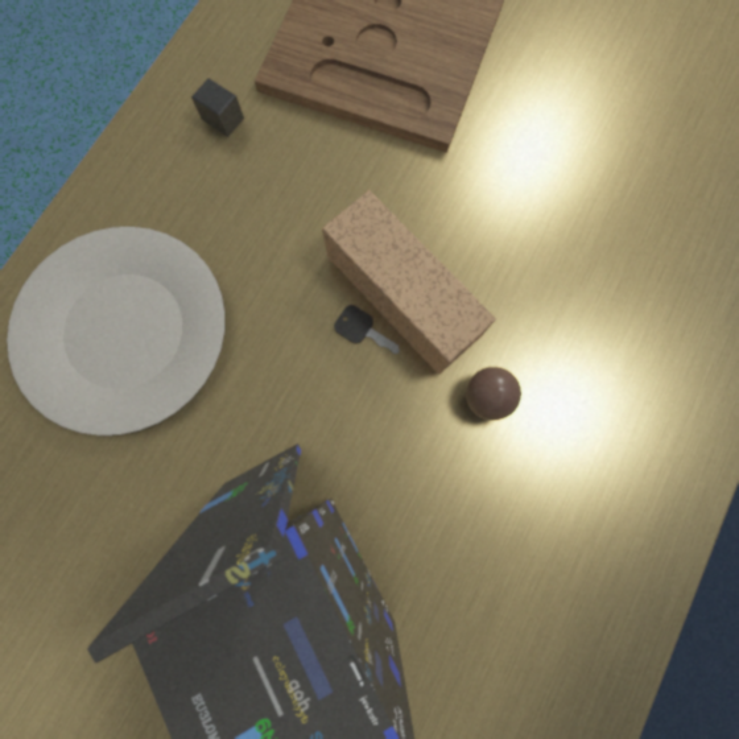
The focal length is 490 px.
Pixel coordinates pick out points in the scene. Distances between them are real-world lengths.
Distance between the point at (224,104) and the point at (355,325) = 21 centimeters
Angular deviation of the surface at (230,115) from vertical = 0°
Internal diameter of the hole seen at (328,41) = 1 centimeter
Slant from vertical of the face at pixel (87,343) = 90°
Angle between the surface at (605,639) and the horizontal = 0°
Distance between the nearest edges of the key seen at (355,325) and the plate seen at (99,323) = 8 centimeters
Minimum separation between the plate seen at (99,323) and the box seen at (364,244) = 9 centimeters
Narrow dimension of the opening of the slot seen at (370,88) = 3 centimeters
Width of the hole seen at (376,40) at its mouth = 4 centimeters
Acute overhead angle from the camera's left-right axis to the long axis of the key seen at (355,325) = 33°
